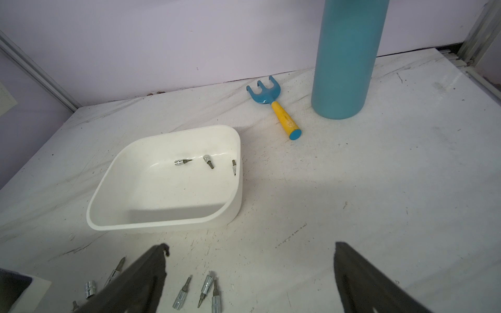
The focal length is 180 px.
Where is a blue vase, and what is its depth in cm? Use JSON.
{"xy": [353, 18], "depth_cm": 22.9}
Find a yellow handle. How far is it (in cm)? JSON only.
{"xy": [291, 128], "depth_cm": 33.1}
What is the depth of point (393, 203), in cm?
24.2
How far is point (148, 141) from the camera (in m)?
0.347
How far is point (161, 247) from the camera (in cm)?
9.2
